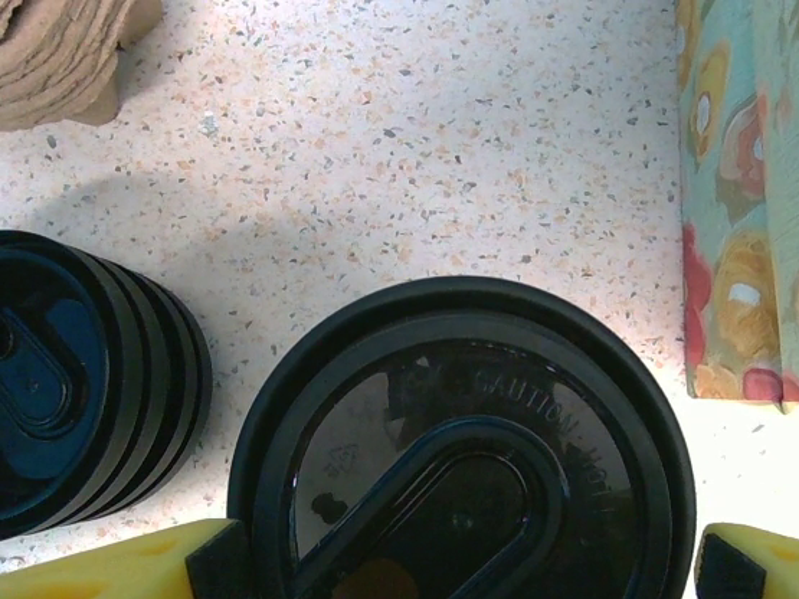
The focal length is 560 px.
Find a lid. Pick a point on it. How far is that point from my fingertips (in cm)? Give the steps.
Where the fingertips would meet: pixel (468, 550), depth ≈ 9.3 cm
Lid: pixel (462, 488), depth ≈ 9.3 cm
Ahead = object depth - fingertip depth = 9.3 - 9.3 = 0.0 cm
Right of the fingertips ≈ -0.1 cm
Down from the fingertips ≈ -1.0 cm
Total distance = √(ahead² + right² + down²) = √(0.0² + (-0.1)² + (-1.0)²) = 1.0 cm
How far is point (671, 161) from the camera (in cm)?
22.3
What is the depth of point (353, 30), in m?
0.227
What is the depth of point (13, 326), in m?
0.175
